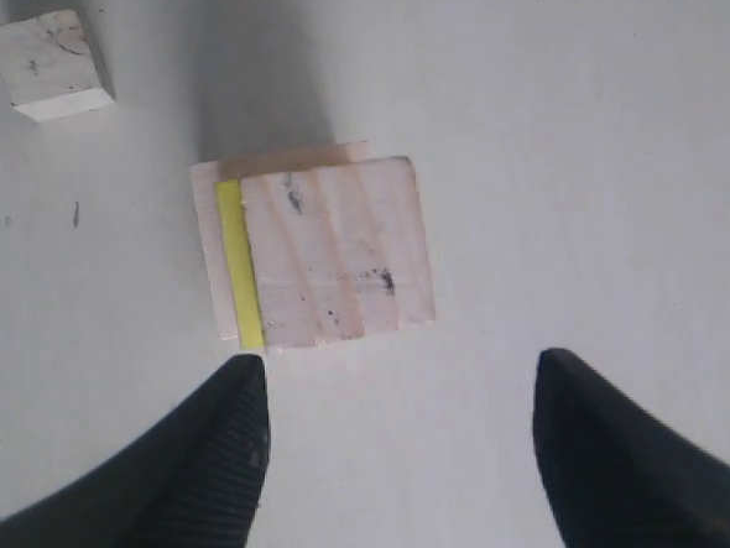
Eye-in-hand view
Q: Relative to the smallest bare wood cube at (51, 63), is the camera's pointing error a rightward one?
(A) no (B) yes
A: (B) yes
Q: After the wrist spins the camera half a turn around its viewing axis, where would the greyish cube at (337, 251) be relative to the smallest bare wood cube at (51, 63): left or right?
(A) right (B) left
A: (B) left
